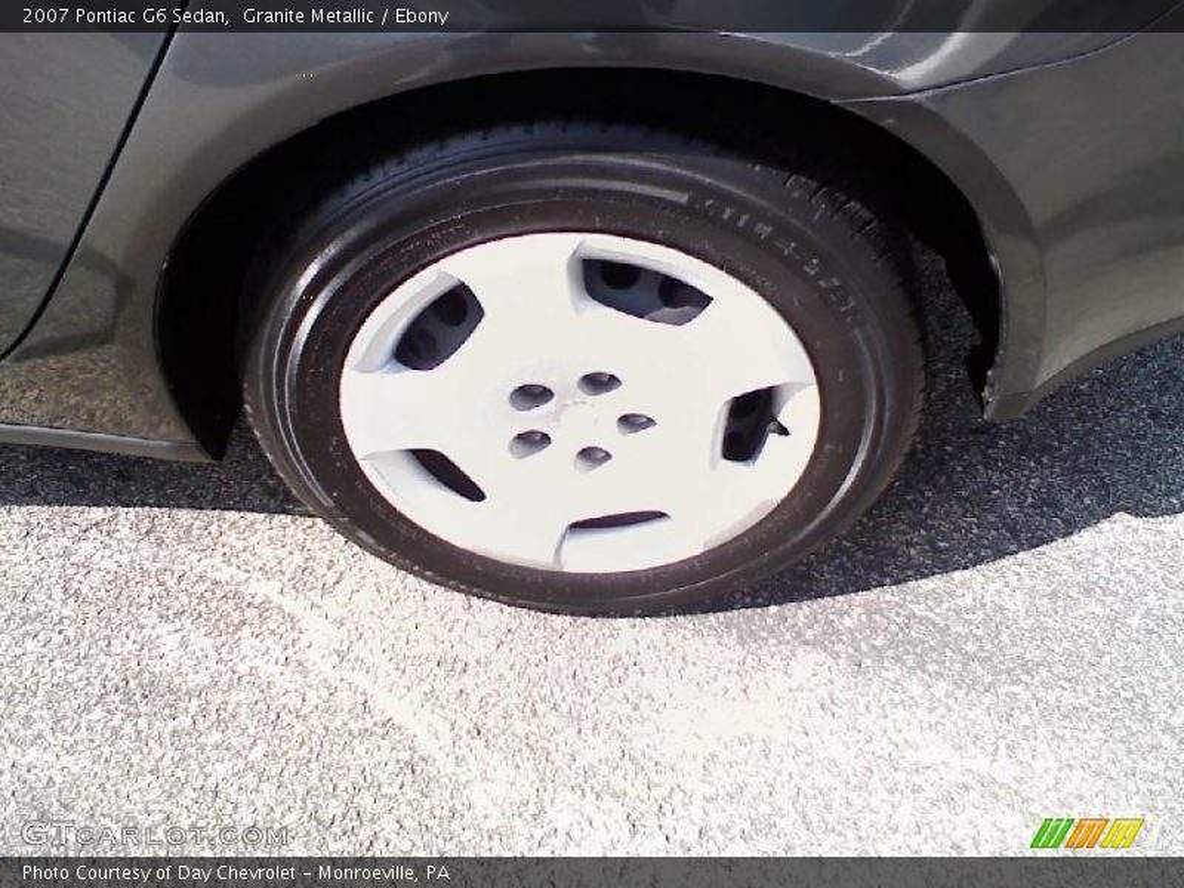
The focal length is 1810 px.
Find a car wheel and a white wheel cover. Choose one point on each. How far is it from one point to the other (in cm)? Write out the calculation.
Car wheel: at (588, 366), depth ≈ 169.5 cm
White wheel cover: at (580, 419), depth ≈ 174.7 cm
Difference across the image ≈ 5.0 cm
Depth difference = 174.7 − 169.5 = 5.2 cm
Straight-line distance = √(difference across the image² + depth difference²) = √(5.0² + 5.2²) = 7.2 cm
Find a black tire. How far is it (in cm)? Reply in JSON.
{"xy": [629, 200], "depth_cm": 156.6}
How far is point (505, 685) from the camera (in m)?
1.849
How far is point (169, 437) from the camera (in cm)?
177.9
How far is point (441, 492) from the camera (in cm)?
182.1
